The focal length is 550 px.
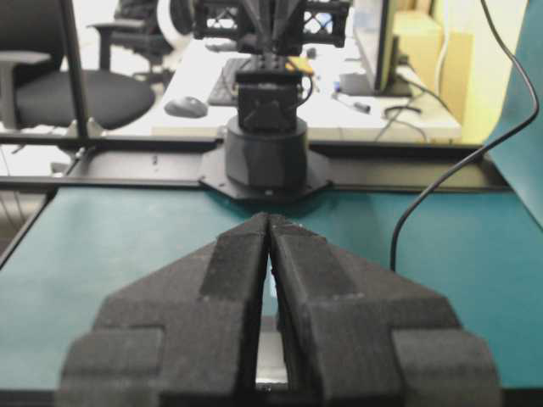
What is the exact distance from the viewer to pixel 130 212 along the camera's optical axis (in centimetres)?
76.5

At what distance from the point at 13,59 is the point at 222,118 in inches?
34.91

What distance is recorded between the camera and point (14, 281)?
0.62 meters

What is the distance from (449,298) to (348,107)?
2.199 feet

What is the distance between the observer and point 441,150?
3.144 ft

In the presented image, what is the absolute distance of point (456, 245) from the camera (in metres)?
0.73

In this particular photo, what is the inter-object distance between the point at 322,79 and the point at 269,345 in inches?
39.41

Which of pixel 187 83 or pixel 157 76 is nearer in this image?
pixel 187 83

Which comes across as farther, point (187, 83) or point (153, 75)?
point (153, 75)

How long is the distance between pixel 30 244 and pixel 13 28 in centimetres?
155.0

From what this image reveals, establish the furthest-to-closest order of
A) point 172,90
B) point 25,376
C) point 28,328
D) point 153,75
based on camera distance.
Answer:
1. point 153,75
2. point 172,90
3. point 28,328
4. point 25,376

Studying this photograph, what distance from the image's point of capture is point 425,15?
213.6 cm

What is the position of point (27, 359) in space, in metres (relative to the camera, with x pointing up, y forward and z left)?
(-0.140, 0.517, 0.226)

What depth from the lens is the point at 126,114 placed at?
5.677ft

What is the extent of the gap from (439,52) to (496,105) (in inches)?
13.25

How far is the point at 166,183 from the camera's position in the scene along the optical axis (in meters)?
0.83

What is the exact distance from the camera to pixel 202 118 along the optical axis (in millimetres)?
1111

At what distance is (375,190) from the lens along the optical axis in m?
0.84

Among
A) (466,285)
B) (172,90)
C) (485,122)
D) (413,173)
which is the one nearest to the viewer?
(466,285)

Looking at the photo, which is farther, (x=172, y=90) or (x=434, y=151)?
(x=172, y=90)

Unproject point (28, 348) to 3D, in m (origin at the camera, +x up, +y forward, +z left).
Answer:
(-0.133, 0.529, 0.231)

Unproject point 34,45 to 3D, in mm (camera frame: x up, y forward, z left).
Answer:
(604, 2014, 857)

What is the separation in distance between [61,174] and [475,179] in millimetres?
664
